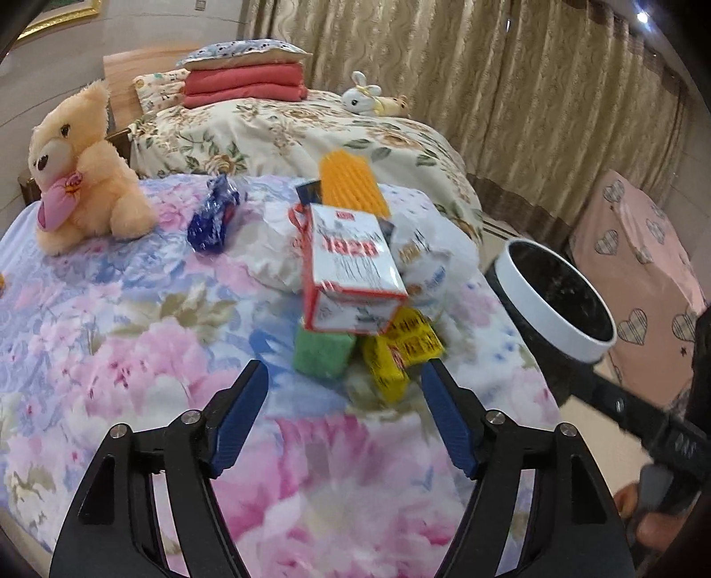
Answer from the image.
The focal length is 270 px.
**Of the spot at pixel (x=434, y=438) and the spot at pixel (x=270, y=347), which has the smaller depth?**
The spot at pixel (x=434, y=438).

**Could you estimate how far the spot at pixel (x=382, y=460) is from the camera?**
0.137 m.

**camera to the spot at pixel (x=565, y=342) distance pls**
0.204 m.

